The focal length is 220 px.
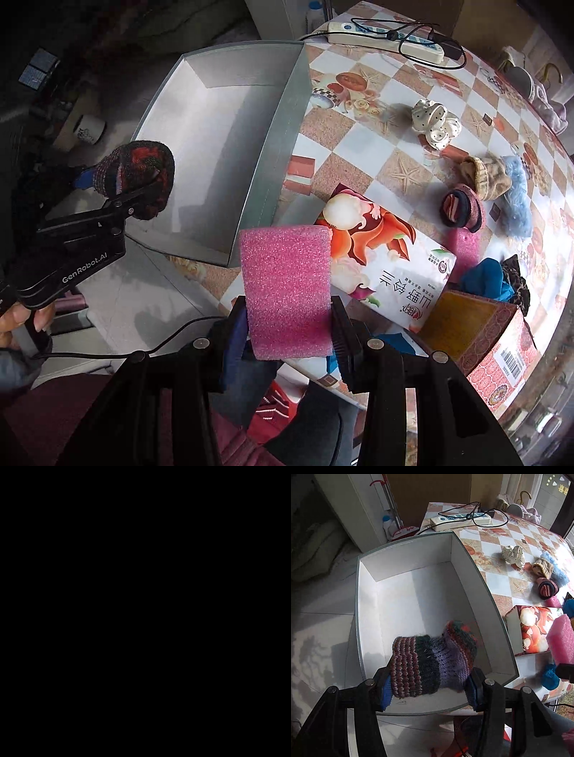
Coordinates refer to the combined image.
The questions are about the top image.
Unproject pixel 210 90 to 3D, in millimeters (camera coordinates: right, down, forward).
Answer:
(-138, -270, 301)

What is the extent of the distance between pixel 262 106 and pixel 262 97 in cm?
2.1

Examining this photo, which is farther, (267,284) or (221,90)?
(221,90)

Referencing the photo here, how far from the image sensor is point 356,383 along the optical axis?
0.07m

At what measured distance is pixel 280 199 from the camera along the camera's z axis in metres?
0.29

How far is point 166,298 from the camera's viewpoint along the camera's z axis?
94.8cm

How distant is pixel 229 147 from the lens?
29.9 centimetres

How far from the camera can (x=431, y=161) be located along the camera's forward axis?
24.9 cm

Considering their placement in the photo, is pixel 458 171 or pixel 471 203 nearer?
pixel 471 203

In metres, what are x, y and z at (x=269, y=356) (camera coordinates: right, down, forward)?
(-0.010, 0.060, 0.109)

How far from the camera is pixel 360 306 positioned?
0.26 m

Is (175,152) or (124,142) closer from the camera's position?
(175,152)

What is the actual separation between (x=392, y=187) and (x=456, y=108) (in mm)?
216

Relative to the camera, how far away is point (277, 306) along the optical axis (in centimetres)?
10.6

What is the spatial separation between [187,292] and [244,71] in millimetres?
917

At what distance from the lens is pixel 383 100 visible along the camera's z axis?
0.27 meters

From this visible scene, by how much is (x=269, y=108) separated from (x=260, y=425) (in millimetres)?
736
